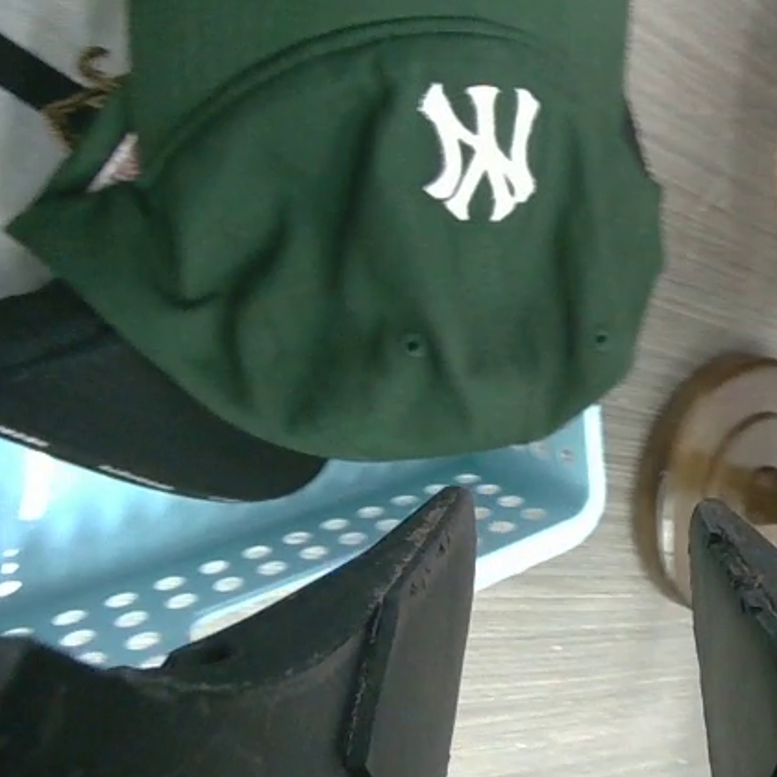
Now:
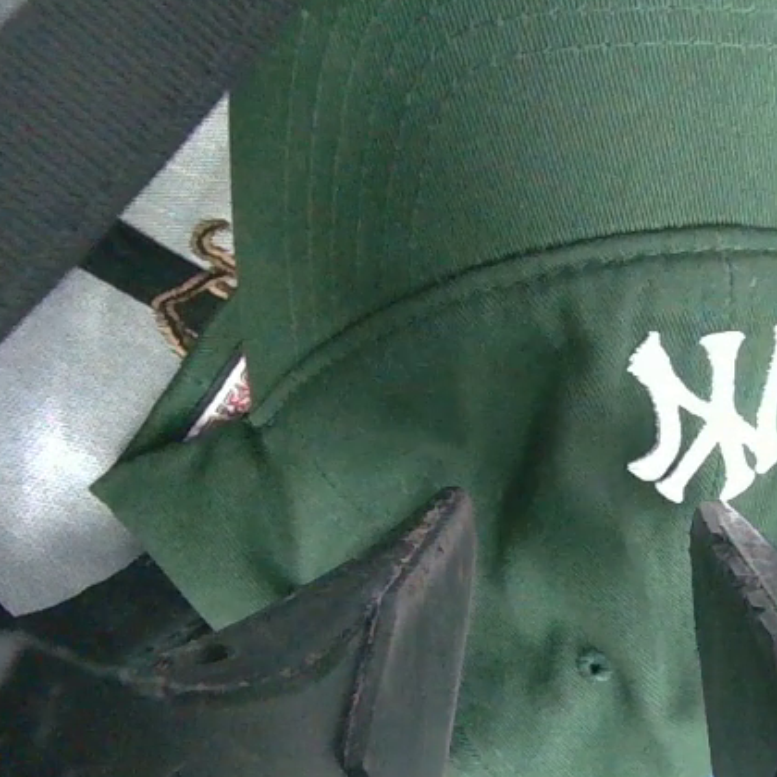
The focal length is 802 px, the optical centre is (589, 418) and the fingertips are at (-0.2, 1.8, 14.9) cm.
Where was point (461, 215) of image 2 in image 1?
out of view
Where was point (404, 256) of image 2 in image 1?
[261, 37]
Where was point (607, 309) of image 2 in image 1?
[403, 66]
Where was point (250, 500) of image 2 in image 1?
[140, 235]
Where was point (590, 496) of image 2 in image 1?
[402, 207]
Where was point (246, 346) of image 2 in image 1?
[136, 118]
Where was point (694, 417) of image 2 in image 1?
[468, 147]
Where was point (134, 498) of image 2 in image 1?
[43, 234]
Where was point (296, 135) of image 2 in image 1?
out of view
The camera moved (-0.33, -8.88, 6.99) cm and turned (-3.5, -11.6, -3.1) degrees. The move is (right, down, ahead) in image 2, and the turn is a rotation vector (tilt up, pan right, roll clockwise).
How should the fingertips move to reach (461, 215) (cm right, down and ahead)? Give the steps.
In image 1: out of view, so can't triangulate
Depth ≈ 13.8 cm
Right of the camera = (x - centre x) · depth / focal length = (461 - 589) · 13.8 / 802 = -2.2 cm
Down from the camera = (y - centre y) · depth / focal length = (215 - 418) · 13.8 / 802 = -3.5 cm
Offset = (right, down, depth) - fingertips = (-2.2, -3.5, 13.8) - (-0.2, 1.8, 14.9) = (-2.0, -5.3, -1.1) cm
If I closed now, would that point be between the fingertips? no
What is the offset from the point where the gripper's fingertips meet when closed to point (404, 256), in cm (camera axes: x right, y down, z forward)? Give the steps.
In image 1: (261, 37)
Lens distortion: small
Corrected for the turn = (261, 37) rotated by (3.5, 11.6, 3.1) degrees = (452, -14)
Disparity in y = -14 - 256 = -270 px
Pixels from centre = -14 - 418 = -432 px
Depth = (focal length · move down - pixels from centre · move ahead) / disparity = (802 · (-8.88) - (-432) · 6.99) / (-270) = (-7121.76 - (-3019.68)) / (-270) = -4102.08 / (-270) = 15.2 cm
Right of the camera = (x - centre x) · depth / focal length = (404 - 589) · 15.2 / 802 = -3.5 cm
Down from the camera = (y - centre y) · depth / focal length = (256 - 418) · 15.2 / 802 = -3.1 cm
Offset = (right, down, depth) - fingertips = (-3.5, -3.1, 15.2) - (-0.2, 1.8, 14.9) = (-3.3, -4.9, 0.3) cm
If I closed now, would that point be between the fingertips? no
